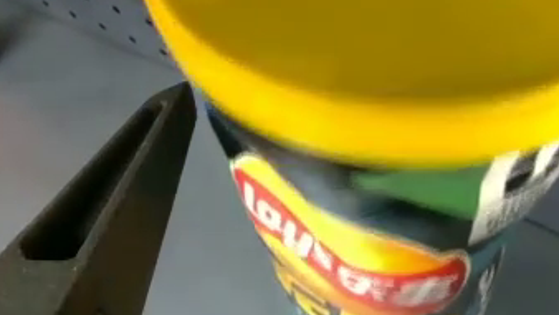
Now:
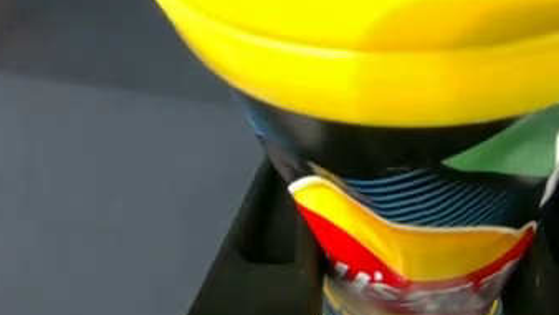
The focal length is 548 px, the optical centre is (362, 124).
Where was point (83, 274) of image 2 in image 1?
out of view
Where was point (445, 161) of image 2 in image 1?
on the gripper
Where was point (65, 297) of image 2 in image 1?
out of view
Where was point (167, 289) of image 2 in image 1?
out of view
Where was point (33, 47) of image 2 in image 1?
out of view
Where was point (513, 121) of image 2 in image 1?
on the gripper
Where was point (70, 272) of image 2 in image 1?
out of view
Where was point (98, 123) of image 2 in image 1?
out of view
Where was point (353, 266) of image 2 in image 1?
on the gripper
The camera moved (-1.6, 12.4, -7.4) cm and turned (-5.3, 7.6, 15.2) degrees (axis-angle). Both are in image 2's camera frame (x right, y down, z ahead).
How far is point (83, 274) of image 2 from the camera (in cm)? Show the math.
Same point in image 1: out of view, so can't triangulate
Depth ≈ 24.4 cm
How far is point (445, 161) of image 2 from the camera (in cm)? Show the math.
Same point in image 1: it moves with the camera, so can't triangulate
Depth ≈ 5.6 cm
